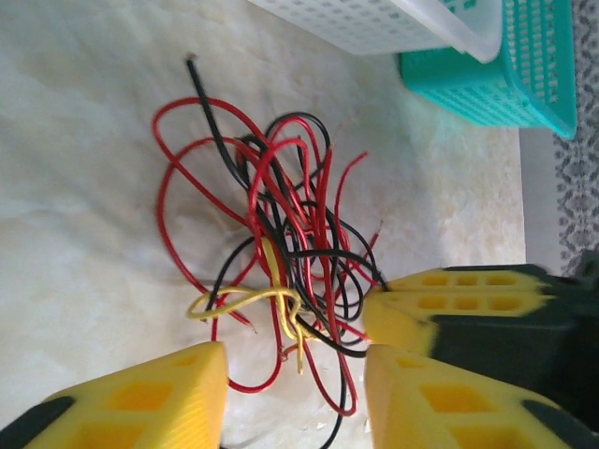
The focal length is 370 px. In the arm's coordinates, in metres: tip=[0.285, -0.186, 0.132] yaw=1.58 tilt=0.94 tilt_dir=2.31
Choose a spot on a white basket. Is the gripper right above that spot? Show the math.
White basket: at (362, 27)
Going straight down, the gripper lands at: (122, 317)
Error right in the picture ~ 0.124 m
Error up in the picture ~ 0.184 m
Picture right, in the arm's axes = (cos(yaw), sin(yaw)) = (cos(1.58), sin(1.58)) = (-0.009, 1.000)
Picture up, in the arm's axes = (-sin(yaw), cos(yaw)) = (-1.000, -0.009)
Move = error right * picture right + error up * picture up = 0.124 * (-0.009, 1.000) + 0.184 * (-1.000, -0.009) = (-0.185, 0.122) m
Target = tip + move = (0.285, -0.186) + (-0.185, 0.122) = (0.100, -0.064) m
Length of the move = sqrt((-0.185)**2 + 0.122**2) = 0.222 m
Lined up (within 0.02 m)? 0.222 >= 0.02, so no
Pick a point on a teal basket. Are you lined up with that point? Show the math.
Teal basket: at (525, 89)
Going straight down, the gripper lands at: (122, 317)
Error right in the picture ~ 0.261 m
Error up in the picture ~ 0.170 m
Picture right, in the arm's axes = (cos(yaw), sin(yaw)) = (cos(1.58), sin(1.58)) = (-0.009, 1.000)
Picture up, in the arm's axes = (-sin(yaw), cos(yaw)) = (-1.000, -0.009)
Move = error right * picture right + error up * picture up = 0.261 * (-0.009, 1.000) + 0.170 * (-1.000, -0.009) = (-0.172, 0.259) m
Target = tip + move = (0.285, -0.186) + (-0.172, 0.259) = (0.113, 0.073) m
Length of the move = sqrt((-0.172)**2 + 0.259**2) = 0.311 m
Lined up (within 0.02 m)? 0.311 >= 0.02, so no
